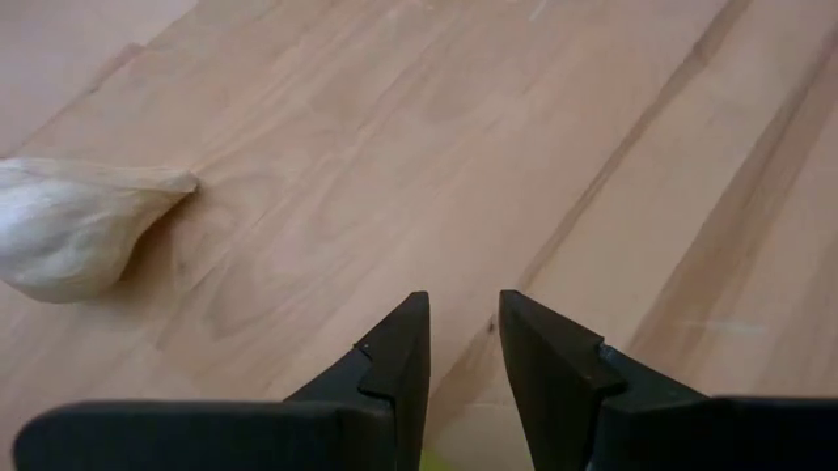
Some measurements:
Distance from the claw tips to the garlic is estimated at 121 millimeters.
